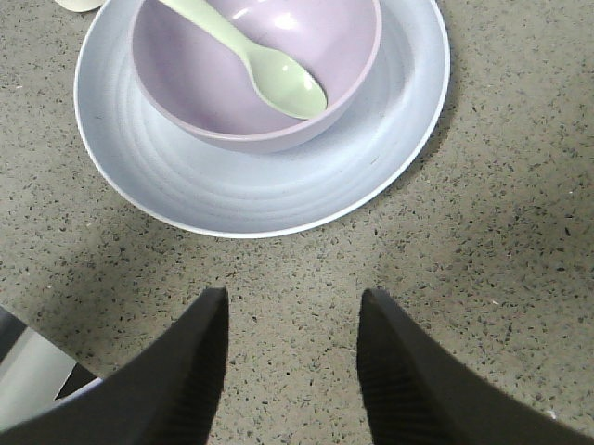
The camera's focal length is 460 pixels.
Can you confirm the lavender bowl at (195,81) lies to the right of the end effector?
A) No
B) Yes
A)
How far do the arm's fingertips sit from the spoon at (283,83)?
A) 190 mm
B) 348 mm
A)
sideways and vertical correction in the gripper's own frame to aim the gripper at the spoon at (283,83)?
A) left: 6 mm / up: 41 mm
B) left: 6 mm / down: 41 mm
A)
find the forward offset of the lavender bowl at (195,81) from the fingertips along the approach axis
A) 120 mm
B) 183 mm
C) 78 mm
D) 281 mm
B)
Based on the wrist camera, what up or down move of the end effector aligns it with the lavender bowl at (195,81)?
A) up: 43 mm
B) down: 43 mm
A)
